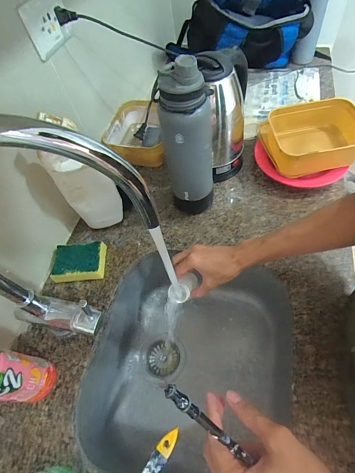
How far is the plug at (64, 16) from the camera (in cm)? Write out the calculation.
Edges: (57, 21), (76, 13)
Real size ≈ 3.7 cm
Apparent size = √((76 - 57)² + (21 - 13)²) = 21 px
Focal length ≈ 260 px
Distance from the camera = focal length · real size / apparent size = 260 · 3.7 / 21 = 45.8 cm
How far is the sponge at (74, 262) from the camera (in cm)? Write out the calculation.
Edges: (51, 264), (105, 259)
Real size ≈ 11.0 cm
Apparent size = √((105 - 51)² + (264 - 259)²) = 54 px
Distance from the camera = focal length · real size / apparent size = 260 · 11.0 / 54 = 53.0 cm
